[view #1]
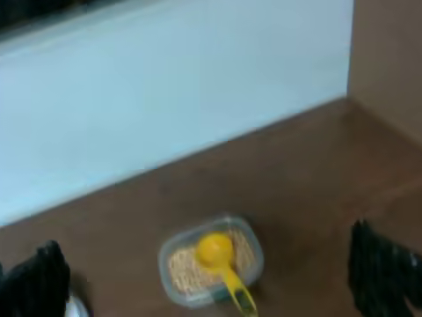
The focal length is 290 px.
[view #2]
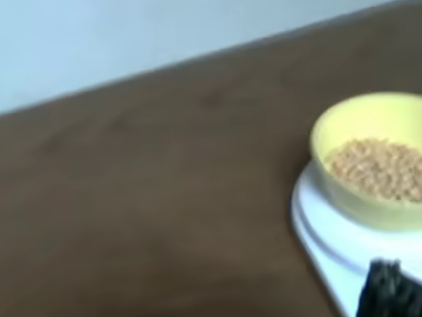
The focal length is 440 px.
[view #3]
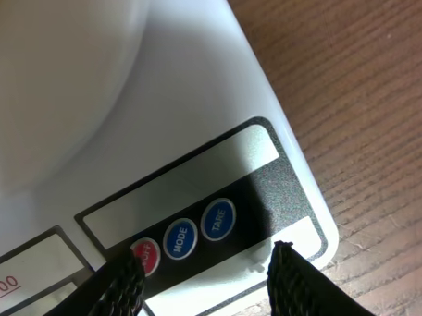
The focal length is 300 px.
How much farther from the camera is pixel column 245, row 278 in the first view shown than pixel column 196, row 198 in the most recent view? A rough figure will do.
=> 321 millimeters
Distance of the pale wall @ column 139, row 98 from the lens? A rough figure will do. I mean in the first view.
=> 619 millimeters
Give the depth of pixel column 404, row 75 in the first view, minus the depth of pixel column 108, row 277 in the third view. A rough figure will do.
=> 575 millimeters
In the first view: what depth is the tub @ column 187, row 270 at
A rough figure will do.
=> 454 millimeters
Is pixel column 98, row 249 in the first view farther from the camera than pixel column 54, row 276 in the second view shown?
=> Yes
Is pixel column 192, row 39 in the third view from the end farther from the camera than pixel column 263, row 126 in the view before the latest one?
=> Yes
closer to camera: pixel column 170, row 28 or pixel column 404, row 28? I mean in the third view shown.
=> Pixel column 170, row 28
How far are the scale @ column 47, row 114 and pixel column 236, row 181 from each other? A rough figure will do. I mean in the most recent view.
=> 58 millimeters
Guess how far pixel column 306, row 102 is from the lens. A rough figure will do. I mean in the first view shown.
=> 800 millimeters
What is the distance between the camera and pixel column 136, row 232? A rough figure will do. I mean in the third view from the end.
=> 587 millimeters
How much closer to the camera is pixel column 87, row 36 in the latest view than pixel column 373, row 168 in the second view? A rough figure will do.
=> 285 millimeters
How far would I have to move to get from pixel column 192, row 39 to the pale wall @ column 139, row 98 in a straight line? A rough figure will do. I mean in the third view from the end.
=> 166 millimeters
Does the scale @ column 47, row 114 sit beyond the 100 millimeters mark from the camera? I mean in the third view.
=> No
